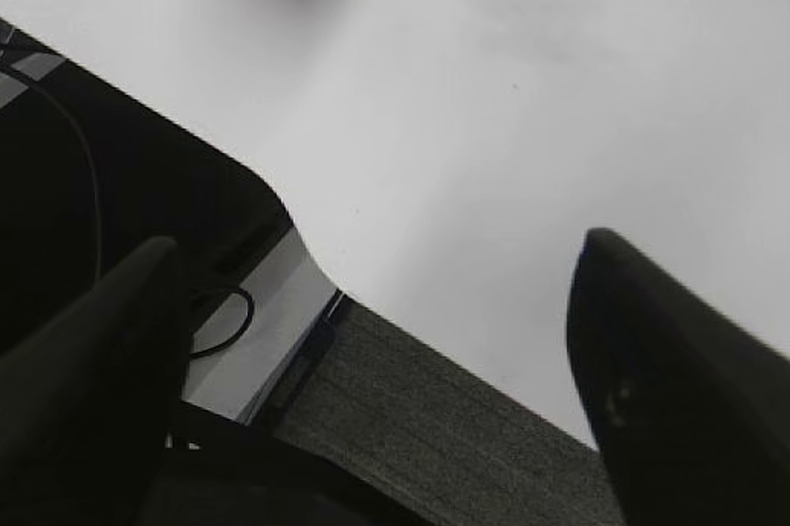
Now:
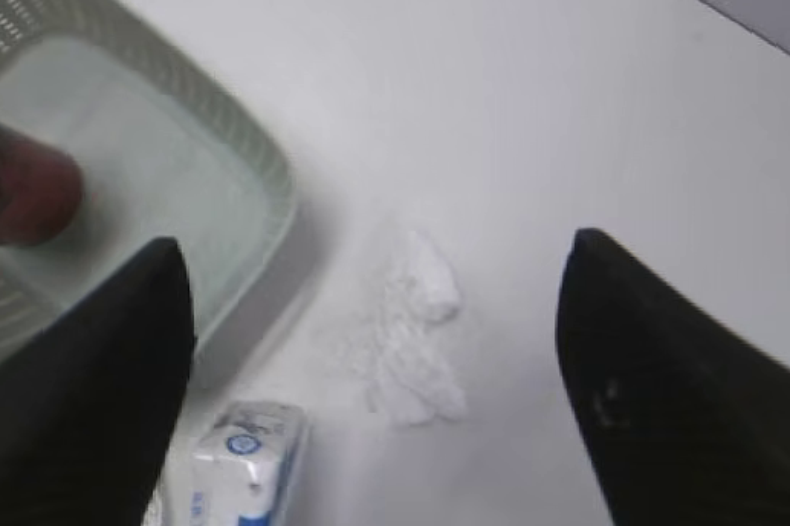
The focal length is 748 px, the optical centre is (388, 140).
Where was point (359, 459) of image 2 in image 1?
out of view
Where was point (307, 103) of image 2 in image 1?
out of view
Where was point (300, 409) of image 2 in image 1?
out of view
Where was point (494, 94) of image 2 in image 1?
out of view
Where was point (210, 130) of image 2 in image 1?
out of view
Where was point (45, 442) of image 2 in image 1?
on the gripper
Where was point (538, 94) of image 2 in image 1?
out of view
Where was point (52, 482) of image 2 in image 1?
on the gripper
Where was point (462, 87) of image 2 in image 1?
out of view
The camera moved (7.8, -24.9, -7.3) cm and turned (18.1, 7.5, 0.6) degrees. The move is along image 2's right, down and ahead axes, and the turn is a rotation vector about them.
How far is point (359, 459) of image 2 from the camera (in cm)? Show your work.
Same point in image 1: out of view, so can't triangulate
Estimated depth ~ 38.6 cm
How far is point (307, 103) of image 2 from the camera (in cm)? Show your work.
Same point in image 1: out of view, so can't triangulate
Estimated depth ~ 41.9 cm
